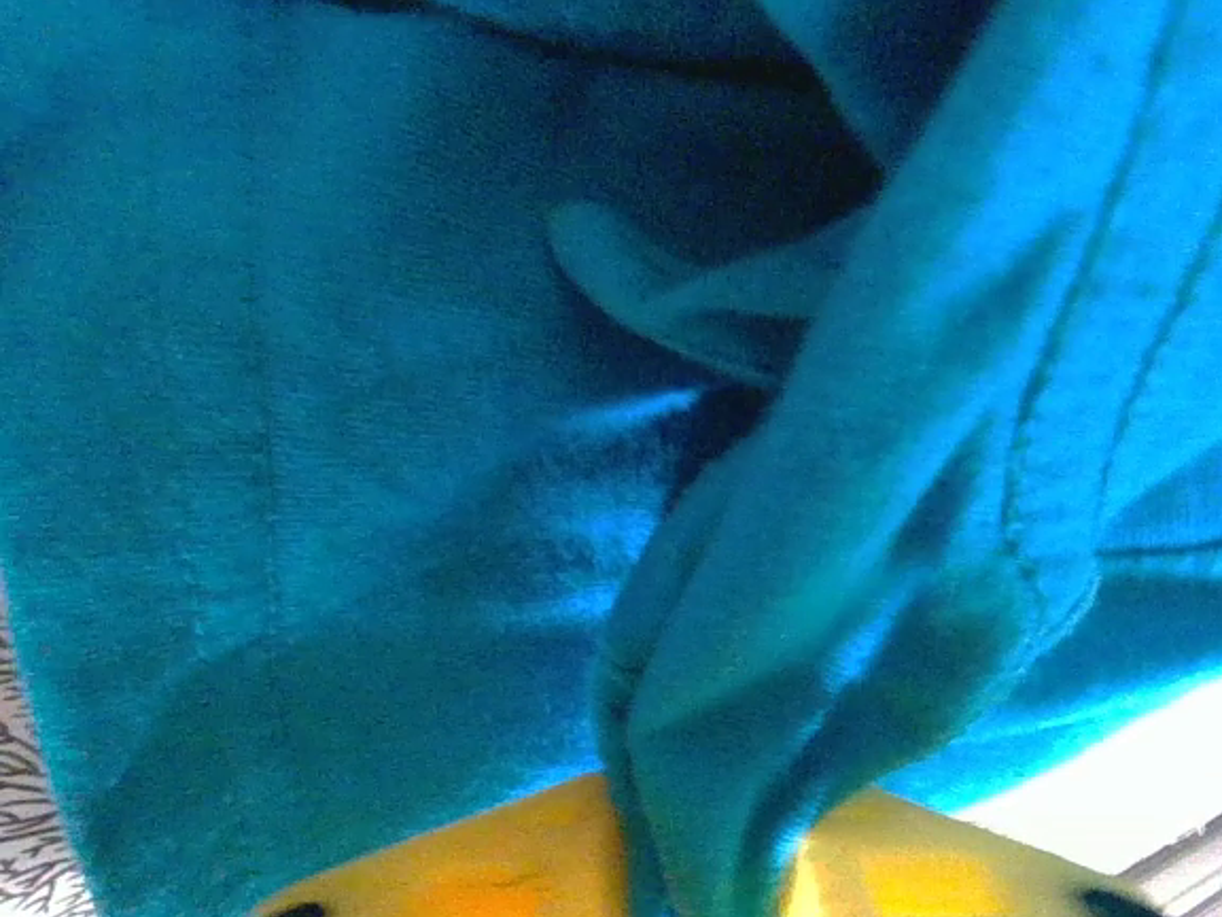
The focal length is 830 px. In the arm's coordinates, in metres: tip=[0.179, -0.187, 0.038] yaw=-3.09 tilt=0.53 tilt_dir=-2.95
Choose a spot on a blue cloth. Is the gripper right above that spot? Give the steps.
Blue cloth: at (525, 393)
Where the gripper would land: (702, 809)
Offset right in the image ~ -0.012 m
Offset up in the image ~ 0.047 m
Image right, in the arm's axes = (cos(yaw), sin(yaw)) = (cos(-3.09), sin(-3.09)) = (-0.999, -0.052)
Image up, in the arm's axes = (-sin(yaw), cos(yaw)) = (0.052, -0.999)
Move = offset right * image right + offset up * image up = -0.012 * (-0.999, -0.052) + 0.047 * (0.052, -0.999) = (0.014, -0.046) m
Target = tip + move = (0.179, -0.187) + (0.014, -0.046) = (0.193, -0.233) m
Distance to move = sqrt(0.014**2 + (-0.046)**2) = 0.048 m
Lined up (within 0.02 m)? 0.048 >= 0.02, so no
